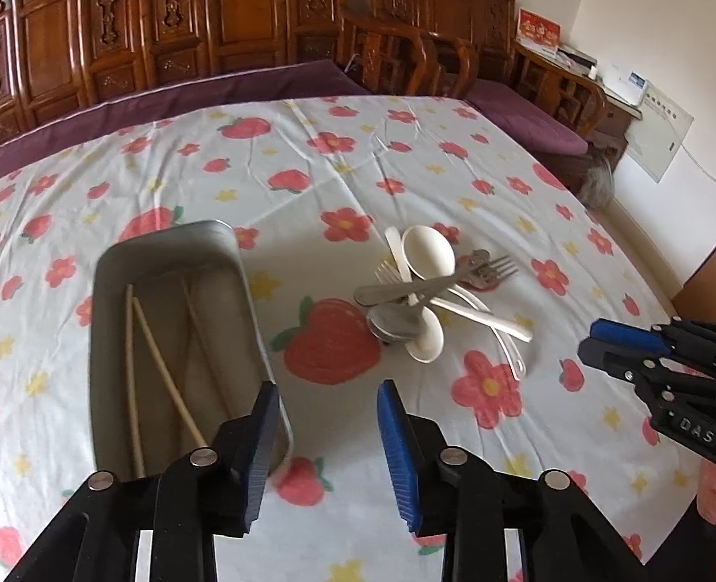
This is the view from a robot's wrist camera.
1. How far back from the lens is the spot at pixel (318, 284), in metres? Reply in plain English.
The range from the camera to the spot at pixel (318, 284) is 0.31 m.
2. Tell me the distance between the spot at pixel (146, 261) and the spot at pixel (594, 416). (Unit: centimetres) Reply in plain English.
The spot at pixel (146, 261) and the spot at pixel (594, 416) are 44 cm apart.
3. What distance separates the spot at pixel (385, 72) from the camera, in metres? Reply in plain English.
The distance between the lens and the spot at pixel (385, 72) is 0.83 m.
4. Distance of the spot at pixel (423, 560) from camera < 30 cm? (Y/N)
Y
